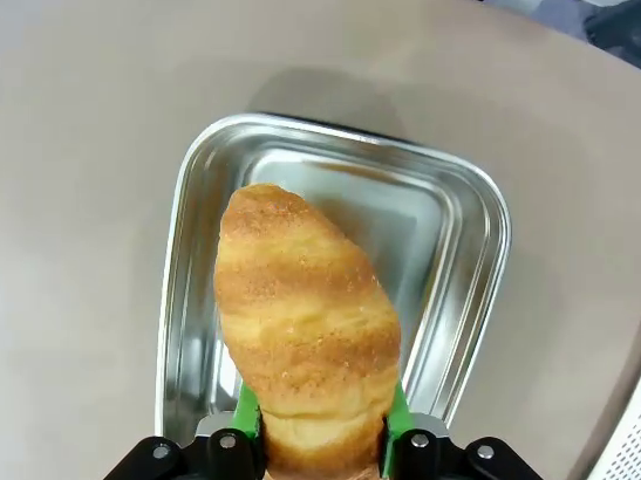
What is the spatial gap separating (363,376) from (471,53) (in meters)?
0.161

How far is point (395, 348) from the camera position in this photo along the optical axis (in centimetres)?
11.6

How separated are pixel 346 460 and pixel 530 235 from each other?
0.489 ft

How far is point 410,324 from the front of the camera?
0.683 feet

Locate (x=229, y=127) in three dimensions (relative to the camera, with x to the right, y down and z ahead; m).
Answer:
(-0.032, -0.040, 0.145)

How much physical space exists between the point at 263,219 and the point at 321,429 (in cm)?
5.8

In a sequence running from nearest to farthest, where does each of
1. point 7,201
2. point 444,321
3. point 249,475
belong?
point 249,475
point 444,321
point 7,201

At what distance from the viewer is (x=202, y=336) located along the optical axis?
204 millimetres

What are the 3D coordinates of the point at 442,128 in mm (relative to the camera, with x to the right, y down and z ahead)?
(58, -54, 193)

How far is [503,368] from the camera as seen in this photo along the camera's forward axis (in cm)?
21.3

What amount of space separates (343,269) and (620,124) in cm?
18.3

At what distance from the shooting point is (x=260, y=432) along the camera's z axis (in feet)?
0.351

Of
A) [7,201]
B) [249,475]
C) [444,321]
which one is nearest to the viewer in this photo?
[249,475]

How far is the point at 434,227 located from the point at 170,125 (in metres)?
0.142

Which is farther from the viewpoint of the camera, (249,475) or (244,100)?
(244,100)

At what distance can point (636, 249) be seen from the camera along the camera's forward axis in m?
0.193

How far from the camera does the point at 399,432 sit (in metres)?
0.104

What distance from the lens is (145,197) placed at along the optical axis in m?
0.213

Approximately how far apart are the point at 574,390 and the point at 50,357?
339mm

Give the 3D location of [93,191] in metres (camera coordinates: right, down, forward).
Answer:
(-0.128, -0.029, 0.215)

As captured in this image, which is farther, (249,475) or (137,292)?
(137,292)

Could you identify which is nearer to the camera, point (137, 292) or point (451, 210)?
point (451, 210)

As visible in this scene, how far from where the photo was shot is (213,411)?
22.7 centimetres
